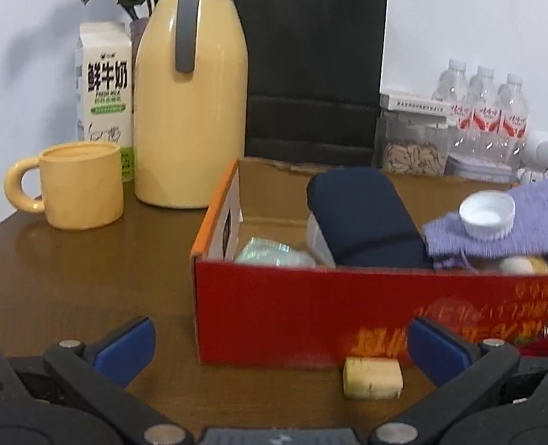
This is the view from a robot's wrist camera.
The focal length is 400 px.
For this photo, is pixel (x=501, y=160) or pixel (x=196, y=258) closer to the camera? Pixel (x=196, y=258), it seems.
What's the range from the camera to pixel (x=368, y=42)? 0.509 metres, roughly.
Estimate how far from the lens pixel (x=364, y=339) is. 0.207 metres.
